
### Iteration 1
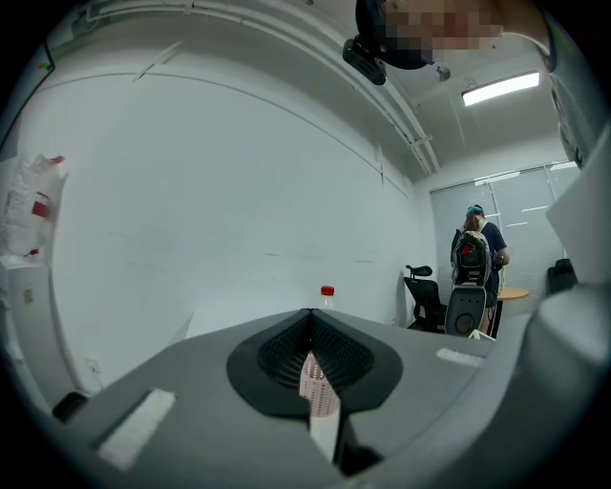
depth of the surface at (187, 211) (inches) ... 20.4

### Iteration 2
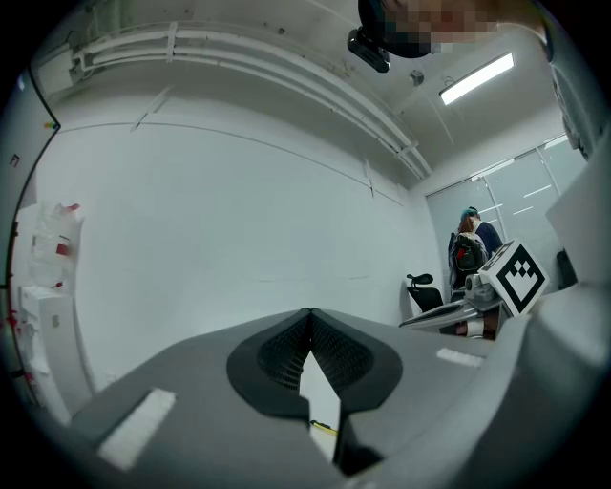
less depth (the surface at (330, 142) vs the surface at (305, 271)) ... surface at (305, 271)
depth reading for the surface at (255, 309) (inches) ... 29.1
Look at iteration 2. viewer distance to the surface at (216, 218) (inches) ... 29.0
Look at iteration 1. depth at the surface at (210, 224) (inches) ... 22.6
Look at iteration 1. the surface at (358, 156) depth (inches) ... 49.0
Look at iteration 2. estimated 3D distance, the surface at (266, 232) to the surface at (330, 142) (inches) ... 51.3
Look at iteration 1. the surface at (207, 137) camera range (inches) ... 22.0
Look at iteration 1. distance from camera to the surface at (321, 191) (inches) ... 37.0
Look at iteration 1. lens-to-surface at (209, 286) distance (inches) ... 21.7
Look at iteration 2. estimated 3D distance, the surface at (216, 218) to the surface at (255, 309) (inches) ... 21.9
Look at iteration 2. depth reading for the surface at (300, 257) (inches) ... 37.3
